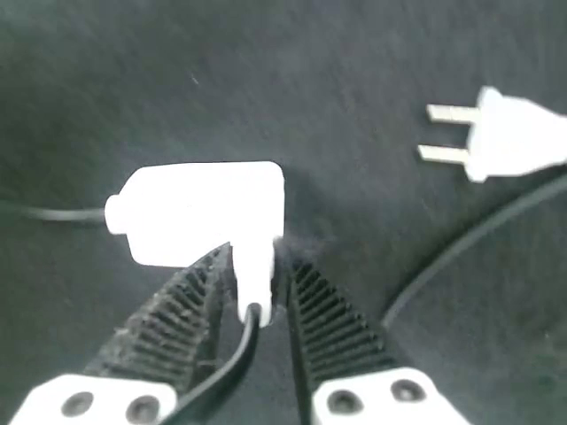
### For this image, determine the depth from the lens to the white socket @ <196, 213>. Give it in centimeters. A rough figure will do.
12 centimeters.

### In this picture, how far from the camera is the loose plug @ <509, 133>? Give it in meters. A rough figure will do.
Its depth is about 0.12 meters.

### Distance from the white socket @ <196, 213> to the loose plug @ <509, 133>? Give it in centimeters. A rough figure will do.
Around 10 centimeters.

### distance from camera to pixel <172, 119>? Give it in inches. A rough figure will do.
Around 5 inches.

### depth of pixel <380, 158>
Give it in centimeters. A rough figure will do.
Its depth is about 13 centimeters.

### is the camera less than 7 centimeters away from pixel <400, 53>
no

